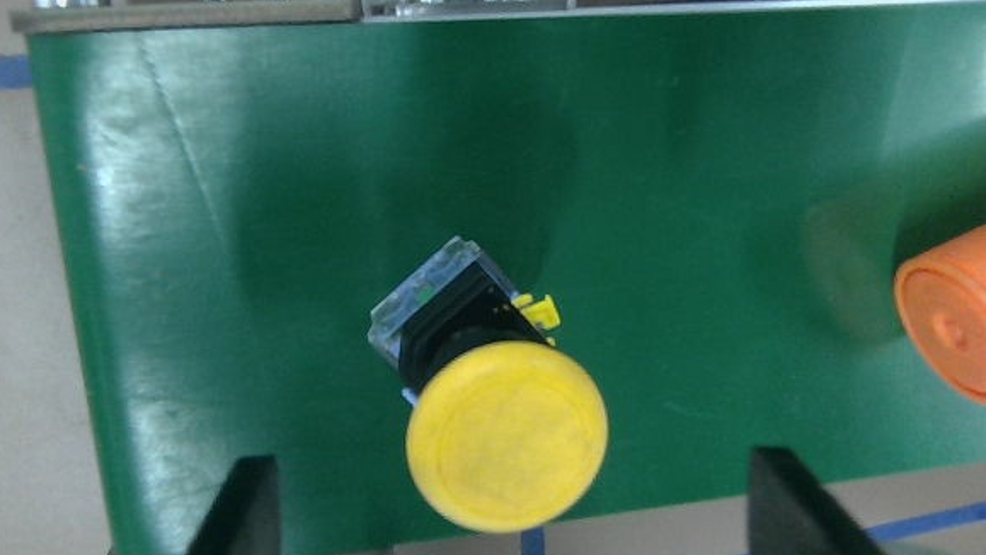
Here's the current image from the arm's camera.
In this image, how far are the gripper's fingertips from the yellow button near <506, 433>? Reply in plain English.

From the end effector fingertips to the yellow button near <506, 433> it is 8 millimetres.

